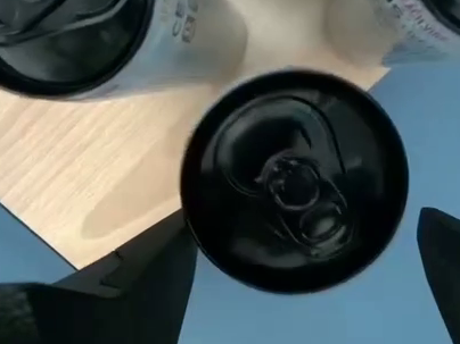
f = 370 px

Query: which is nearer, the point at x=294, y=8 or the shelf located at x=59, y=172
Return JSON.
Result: {"estimate": "point at x=294, y=8"}
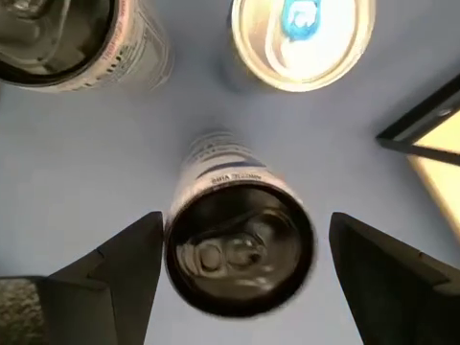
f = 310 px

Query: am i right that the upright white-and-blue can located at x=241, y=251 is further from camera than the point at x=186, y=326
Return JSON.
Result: {"estimate": false}
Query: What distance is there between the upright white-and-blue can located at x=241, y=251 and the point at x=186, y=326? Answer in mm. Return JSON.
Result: {"estimate_mm": 217}
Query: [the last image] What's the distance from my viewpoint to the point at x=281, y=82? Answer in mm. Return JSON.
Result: {"estimate_mm": 117}
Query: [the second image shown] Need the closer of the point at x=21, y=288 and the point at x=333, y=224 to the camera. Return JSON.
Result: {"estimate": "point at x=21, y=288"}
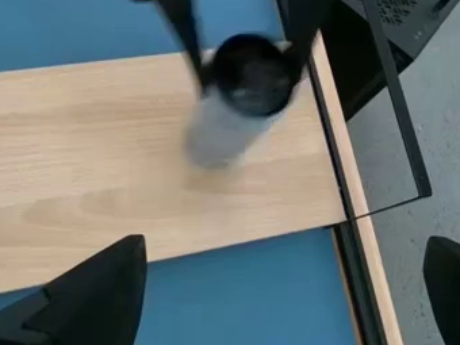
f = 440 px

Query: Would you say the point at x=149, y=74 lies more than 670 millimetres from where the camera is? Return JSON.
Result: {"estimate": false}
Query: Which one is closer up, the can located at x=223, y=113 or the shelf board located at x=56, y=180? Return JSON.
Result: {"estimate": "can"}
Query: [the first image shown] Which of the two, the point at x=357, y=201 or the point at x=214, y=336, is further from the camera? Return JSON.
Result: {"estimate": "point at x=214, y=336"}
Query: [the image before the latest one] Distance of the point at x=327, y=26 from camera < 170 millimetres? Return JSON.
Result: {"estimate": true}
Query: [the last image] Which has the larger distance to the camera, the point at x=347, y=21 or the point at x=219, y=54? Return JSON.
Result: {"estimate": "point at x=347, y=21"}
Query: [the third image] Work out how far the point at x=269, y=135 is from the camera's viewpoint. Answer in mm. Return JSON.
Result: {"estimate_mm": 430}
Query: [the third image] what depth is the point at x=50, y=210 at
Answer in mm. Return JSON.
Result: {"estimate_mm": 383}
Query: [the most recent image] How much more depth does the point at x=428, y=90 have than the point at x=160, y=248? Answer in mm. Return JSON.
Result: {"estimate_mm": 1112}
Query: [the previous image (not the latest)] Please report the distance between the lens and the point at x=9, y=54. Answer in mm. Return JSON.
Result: {"estimate_mm": 93}
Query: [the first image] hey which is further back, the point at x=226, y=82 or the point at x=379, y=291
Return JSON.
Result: {"estimate": "point at x=379, y=291"}
